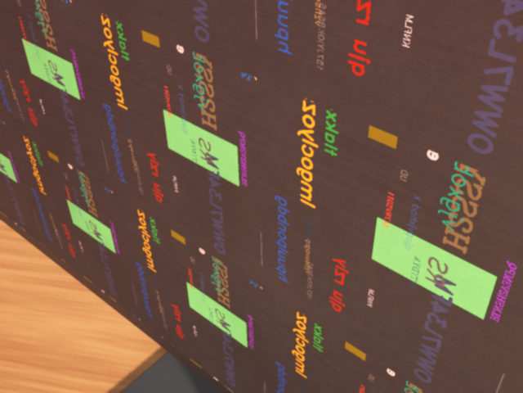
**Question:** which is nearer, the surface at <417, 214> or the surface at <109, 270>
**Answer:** surface at <417, 214>

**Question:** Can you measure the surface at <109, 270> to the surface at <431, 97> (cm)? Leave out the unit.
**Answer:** 24.1

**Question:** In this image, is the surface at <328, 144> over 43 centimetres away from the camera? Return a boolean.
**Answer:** False

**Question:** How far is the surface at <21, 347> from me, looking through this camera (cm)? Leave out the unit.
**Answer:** 46.3

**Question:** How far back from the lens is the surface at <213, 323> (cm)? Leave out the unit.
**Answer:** 29.1

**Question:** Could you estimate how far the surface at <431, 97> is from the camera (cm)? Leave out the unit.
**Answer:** 15.0

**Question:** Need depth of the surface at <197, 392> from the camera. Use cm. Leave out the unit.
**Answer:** 42.0

